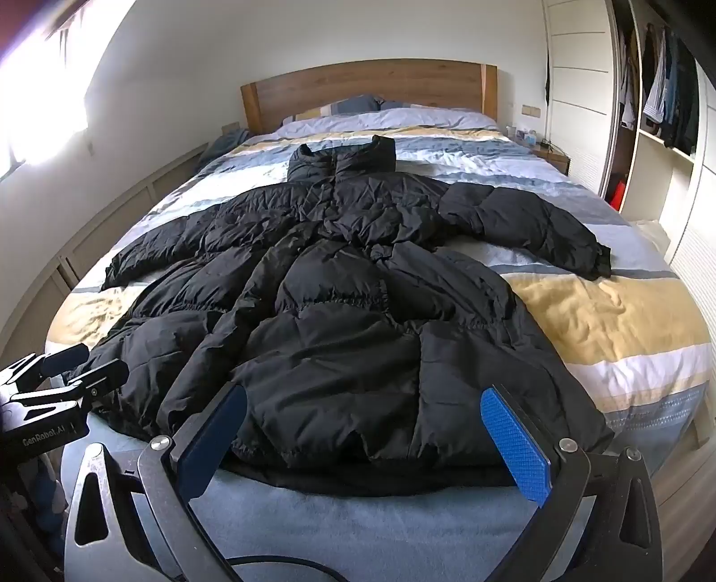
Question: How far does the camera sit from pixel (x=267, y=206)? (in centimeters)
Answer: 57

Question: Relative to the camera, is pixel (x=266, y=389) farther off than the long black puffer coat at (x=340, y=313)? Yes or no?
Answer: no

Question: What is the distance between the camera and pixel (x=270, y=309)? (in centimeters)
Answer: 30

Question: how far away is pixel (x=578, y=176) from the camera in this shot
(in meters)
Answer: 1.32

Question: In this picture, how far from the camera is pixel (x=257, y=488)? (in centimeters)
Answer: 19

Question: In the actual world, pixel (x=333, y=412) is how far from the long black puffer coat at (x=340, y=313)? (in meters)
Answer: 0.11

